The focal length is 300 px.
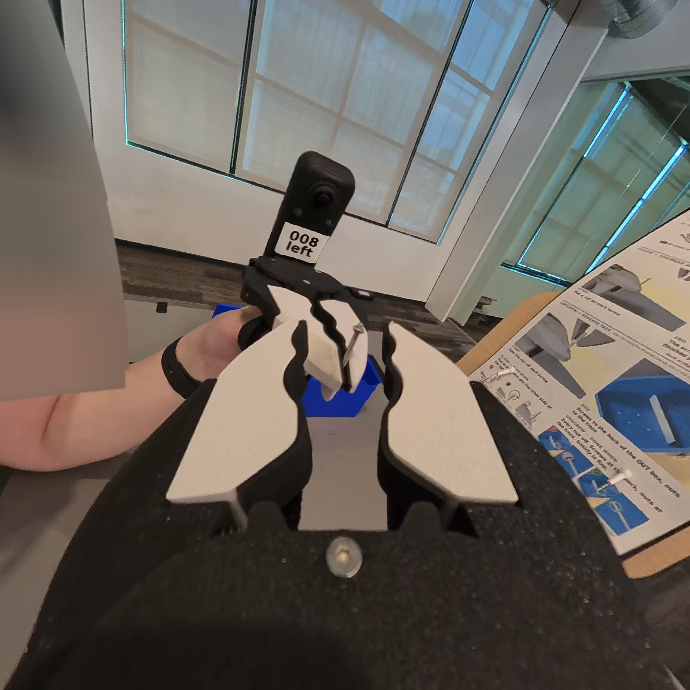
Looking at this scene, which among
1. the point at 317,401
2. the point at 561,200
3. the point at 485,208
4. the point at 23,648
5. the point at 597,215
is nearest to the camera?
the point at 23,648

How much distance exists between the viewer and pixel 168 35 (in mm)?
1973

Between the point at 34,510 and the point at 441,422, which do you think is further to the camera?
the point at 34,510

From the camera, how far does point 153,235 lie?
249.2cm

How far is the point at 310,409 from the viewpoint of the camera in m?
0.538

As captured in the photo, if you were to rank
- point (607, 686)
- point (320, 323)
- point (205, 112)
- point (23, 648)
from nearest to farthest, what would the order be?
point (607, 686)
point (320, 323)
point (23, 648)
point (205, 112)

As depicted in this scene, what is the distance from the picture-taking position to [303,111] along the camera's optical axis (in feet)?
7.965

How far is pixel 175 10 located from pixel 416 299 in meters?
3.115

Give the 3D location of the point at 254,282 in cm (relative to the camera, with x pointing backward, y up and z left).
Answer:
(-19.9, 4.1, 6.0)

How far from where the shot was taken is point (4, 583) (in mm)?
263

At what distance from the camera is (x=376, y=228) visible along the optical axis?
310.2 cm

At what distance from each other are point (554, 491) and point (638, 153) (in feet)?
18.391

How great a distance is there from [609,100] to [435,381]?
485.0 cm

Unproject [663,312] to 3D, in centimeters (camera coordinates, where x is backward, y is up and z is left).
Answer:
(-37.6, 4.0, -40.0)

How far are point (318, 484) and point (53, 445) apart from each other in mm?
315

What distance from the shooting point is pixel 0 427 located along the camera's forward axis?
29.1 cm

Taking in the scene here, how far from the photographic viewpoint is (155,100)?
2.113m

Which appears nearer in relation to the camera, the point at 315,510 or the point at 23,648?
the point at 23,648

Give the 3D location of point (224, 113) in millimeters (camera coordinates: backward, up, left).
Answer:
(-2273, 1724, 894)

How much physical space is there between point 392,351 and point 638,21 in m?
3.642

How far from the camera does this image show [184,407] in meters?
0.081

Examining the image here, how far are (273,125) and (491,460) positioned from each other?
117.73 inches

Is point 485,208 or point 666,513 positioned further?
point 485,208
